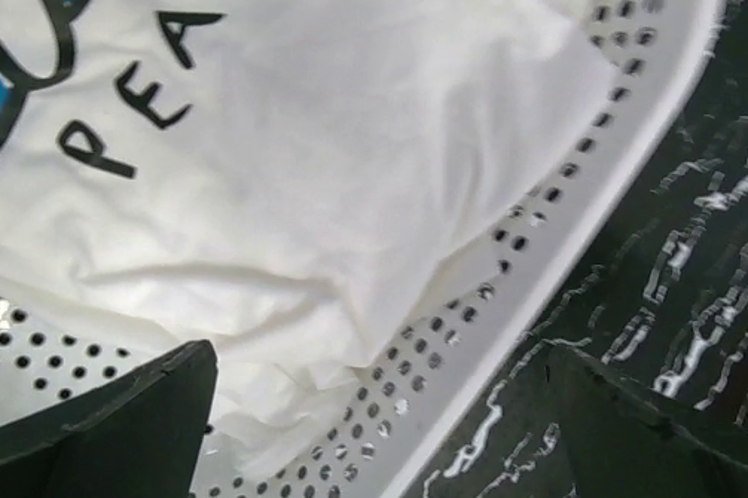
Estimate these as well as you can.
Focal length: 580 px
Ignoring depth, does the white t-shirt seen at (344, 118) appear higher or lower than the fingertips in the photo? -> higher
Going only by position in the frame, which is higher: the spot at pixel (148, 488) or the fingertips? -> the fingertips
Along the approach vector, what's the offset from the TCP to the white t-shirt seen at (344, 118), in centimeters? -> 12.6
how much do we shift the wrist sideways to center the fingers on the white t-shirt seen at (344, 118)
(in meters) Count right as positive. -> -0.018
